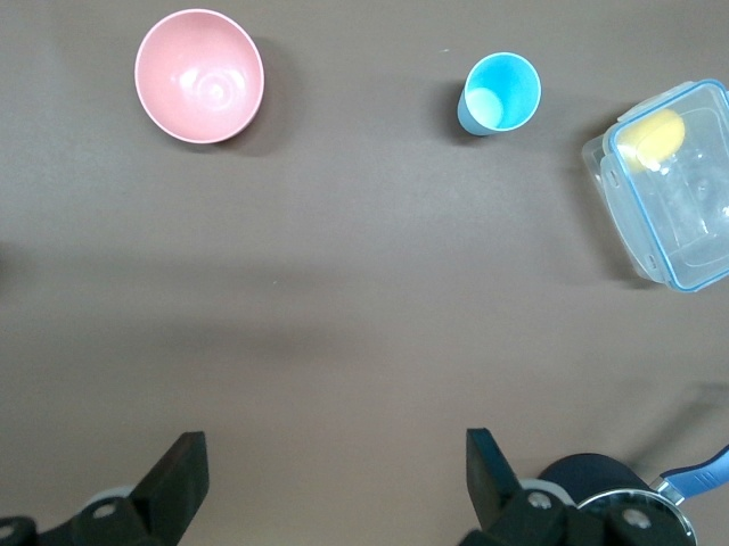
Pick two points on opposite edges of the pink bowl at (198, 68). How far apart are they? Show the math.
Actual size ≈ 13.5 cm
Edges: (134, 76), (263, 76)
Apparent size = 263 - 134 = 129 px
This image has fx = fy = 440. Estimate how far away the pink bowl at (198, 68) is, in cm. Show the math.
Distance = focal length × actual size / apparent size = 440 × 13.5 / 129 = 46.0 cm
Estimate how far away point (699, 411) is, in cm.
57.1
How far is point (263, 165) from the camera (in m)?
0.521
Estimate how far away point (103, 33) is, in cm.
49.9
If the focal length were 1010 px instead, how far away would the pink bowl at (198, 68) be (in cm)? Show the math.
Distance = focal length × actual size / apparent size = 1010 × 13.5 / 129 = 105.7 cm
